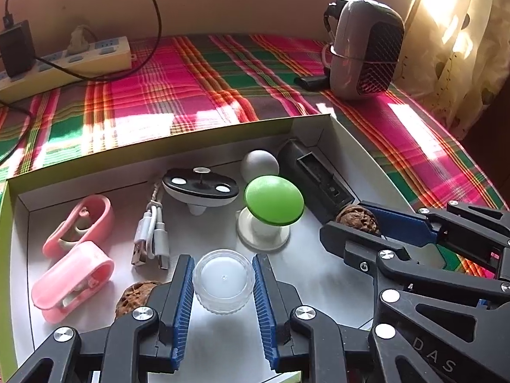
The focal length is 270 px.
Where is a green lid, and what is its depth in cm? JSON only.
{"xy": [273, 200], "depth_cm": 13.9}
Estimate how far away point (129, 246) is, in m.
0.15
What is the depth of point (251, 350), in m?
0.12
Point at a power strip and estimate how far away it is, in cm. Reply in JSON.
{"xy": [108, 55], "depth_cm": 26.8}
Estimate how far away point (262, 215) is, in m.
0.13
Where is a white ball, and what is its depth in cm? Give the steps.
Location: (259, 163)
Edge pixels: (240, 169), (276, 159)
Size in pixels = √((276 − 240)² + (169 − 159)²) = 37 px
Actual size ≈ 2.4 cm
Distance = focal length × actual size / size in pixels = 270 × 2.4 / 37 = 17.5 cm
